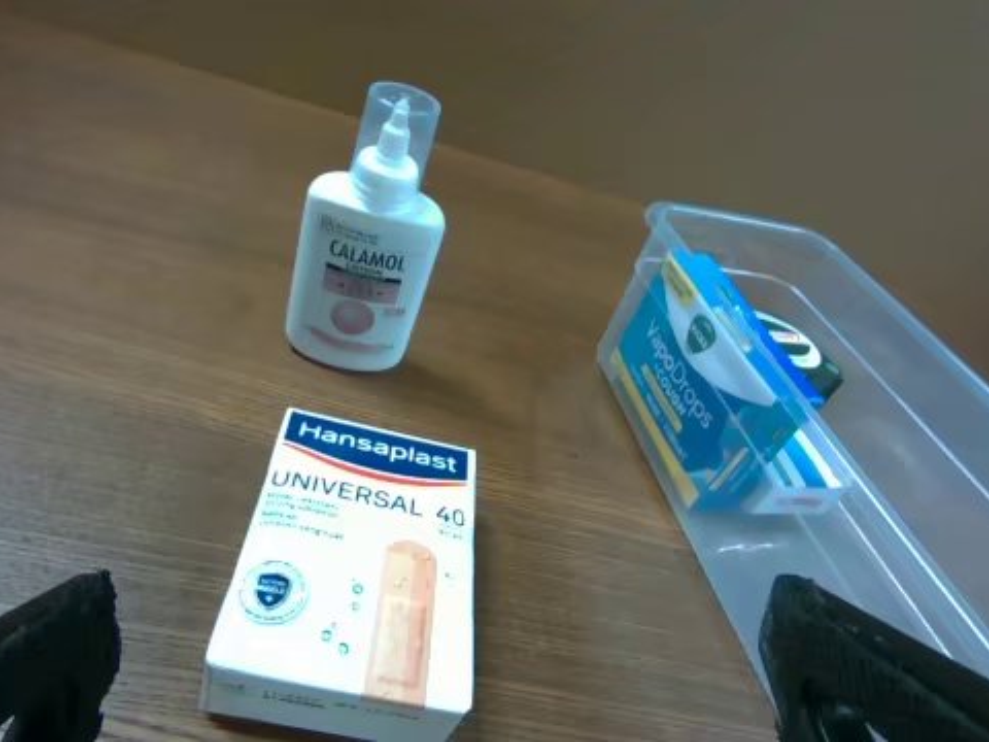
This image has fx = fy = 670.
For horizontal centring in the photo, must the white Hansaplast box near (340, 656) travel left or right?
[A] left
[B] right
B
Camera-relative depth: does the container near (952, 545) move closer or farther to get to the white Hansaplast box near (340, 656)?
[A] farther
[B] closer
B
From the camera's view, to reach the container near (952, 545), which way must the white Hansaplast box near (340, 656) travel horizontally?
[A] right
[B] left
A
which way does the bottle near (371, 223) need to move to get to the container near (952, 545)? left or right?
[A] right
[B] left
A
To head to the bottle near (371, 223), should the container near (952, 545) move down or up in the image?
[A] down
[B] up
B
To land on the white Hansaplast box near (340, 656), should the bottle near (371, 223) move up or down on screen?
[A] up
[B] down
B
